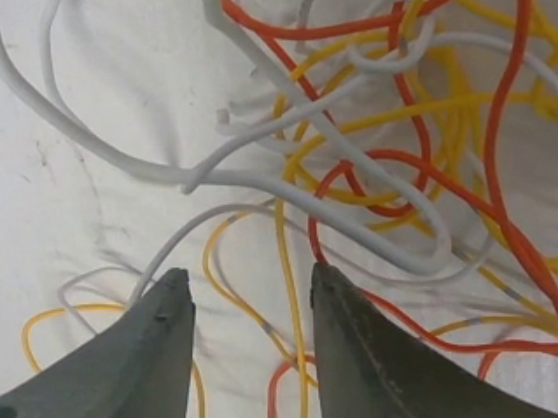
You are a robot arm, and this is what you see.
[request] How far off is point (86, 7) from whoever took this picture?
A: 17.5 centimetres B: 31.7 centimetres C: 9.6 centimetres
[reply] A: 17.5 centimetres
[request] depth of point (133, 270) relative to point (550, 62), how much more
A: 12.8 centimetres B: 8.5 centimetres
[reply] B: 8.5 centimetres
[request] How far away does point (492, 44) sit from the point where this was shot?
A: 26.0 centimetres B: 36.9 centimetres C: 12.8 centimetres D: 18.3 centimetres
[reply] C: 12.8 centimetres
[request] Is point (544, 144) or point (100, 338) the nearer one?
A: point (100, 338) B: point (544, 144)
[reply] A: point (100, 338)
